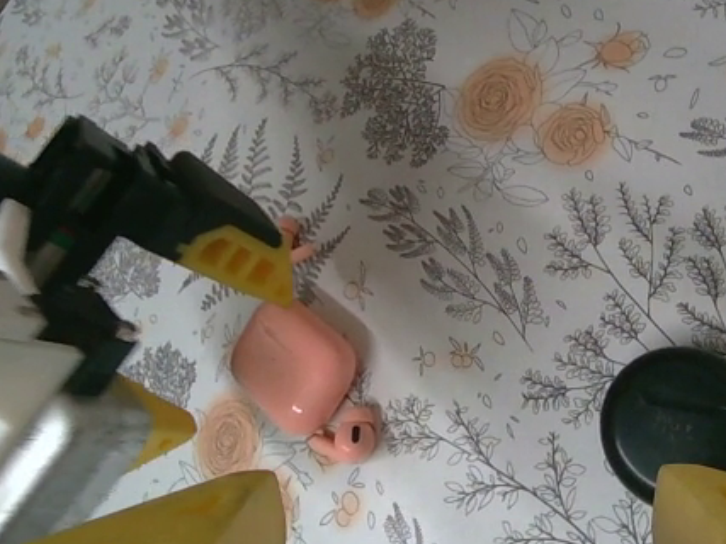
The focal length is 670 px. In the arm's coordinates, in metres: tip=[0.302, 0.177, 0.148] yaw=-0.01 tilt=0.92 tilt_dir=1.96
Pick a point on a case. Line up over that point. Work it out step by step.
Case: at (289, 362)
Going straight down, the gripper lands at: (666, 504)
Gap right in the image ~ -0.139 m
Gap up in the image ~ 0.057 m
Image right, in the arm's axes = (cos(yaw), sin(yaw)) = (cos(-0.01), sin(-0.01)) = (1.000, -0.010)
Image up, in the arm's axes = (-sin(yaw), cos(yaw)) = (0.010, 1.000)
Move = gap right * image right + gap up * image up = -0.139 * (1.000, -0.010) + 0.057 * (0.010, 1.000) = (-0.138, 0.058) m
New position = tip + move = (0.302, 0.177) + (-0.138, 0.058) = (0.164, 0.235) m
Distance to move = sqrt((-0.138)**2 + 0.058**2) = 0.150 m
Lined up already (within 0.02 m)? 0.150 >= 0.02, so no
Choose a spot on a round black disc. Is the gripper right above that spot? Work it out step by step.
Round black disc: at (686, 424)
Going straight down, the gripper lands at: (666, 504)
Gap right in the image ~ 0.013 m
Gap up in the image ~ 0.021 m
Image right, in the arm's axes = (cos(yaw), sin(yaw)) = (cos(-0.01), sin(-0.01)) = (1.000, -0.010)
Image up, in the arm's axes = (-sin(yaw), cos(yaw)) = (0.010, 1.000)
Move = gap right * image right + gap up * image up = 0.013 * (1.000, -0.010) + 0.021 * (0.010, 1.000) = (0.013, 0.021) m
New position = tip + move = (0.302, 0.177) + (0.013, 0.021) = (0.315, 0.198) m
Distance to move = sqrt(0.013**2 + 0.021**2) = 0.025 m
Lined up (within 0.02 m)? 0.025 >= 0.02, so no
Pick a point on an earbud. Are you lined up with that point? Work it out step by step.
Earbud: at (347, 432)
Going straight down, the gripper lands at: (666, 504)
Gap right in the image ~ -0.113 m
Gap up in the image ~ 0.029 m
Image right, in the arm's axes = (cos(yaw), sin(yaw)) = (cos(-0.01), sin(-0.01)) = (1.000, -0.010)
Image up, in the arm's axes = (-sin(yaw), cos(yaw)) = (0.010, 1.000)
Move = gap right * image right + gap up * image up = -0.113 * (1.000, -0.010) + 0.029 * (0.010, 1.000) = (-0.113, 0.030) m
New position = tip + move = (0.302, 0.177) + (-0.113, 0.030) = (0.189, 0.207) m
Distance to move = sqrt((-0.113)**2 + 0.030**2) = 0.117 m
Lined up (within 0.02 m)? 0.117 >= 0.02, so no
